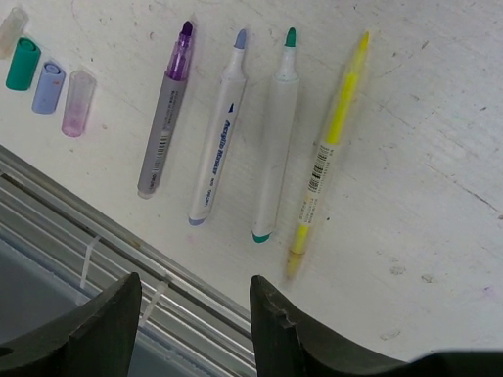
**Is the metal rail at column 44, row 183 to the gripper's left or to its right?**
left

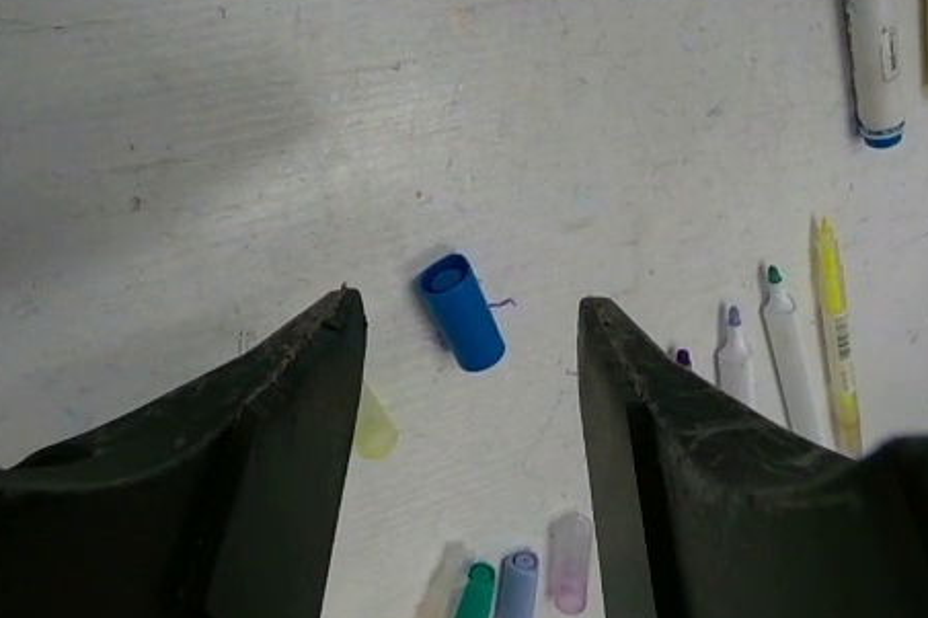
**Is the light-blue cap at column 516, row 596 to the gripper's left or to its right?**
right

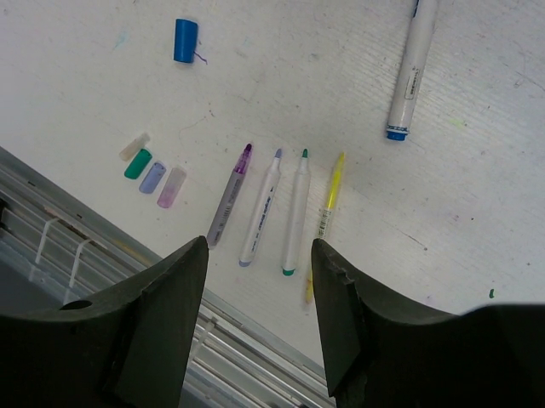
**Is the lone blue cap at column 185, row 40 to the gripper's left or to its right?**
left

